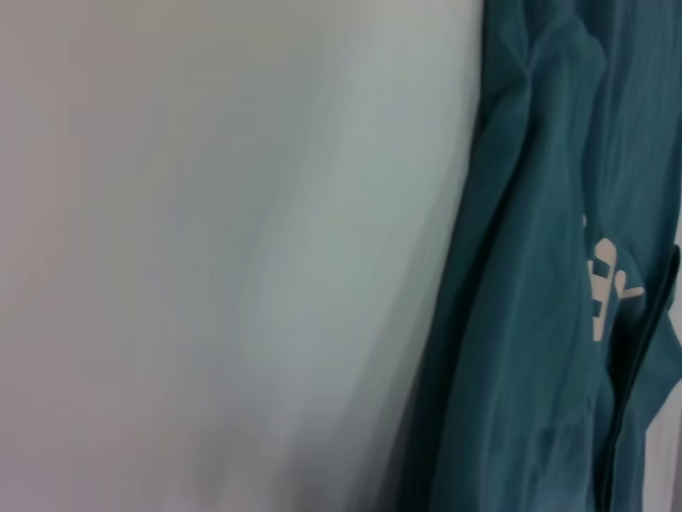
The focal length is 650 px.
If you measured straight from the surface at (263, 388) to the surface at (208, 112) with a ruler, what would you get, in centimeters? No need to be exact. roughly 6 cm
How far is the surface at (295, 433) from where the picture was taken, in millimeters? Approximately 157 mm.
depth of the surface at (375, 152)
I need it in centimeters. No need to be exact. Roughly 18 cm from the viewpoint.
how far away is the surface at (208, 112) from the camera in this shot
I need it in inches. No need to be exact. It's roughly 5 in from the lens.
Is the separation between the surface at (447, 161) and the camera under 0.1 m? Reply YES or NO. NO
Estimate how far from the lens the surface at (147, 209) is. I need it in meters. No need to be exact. 0.12 m or so.
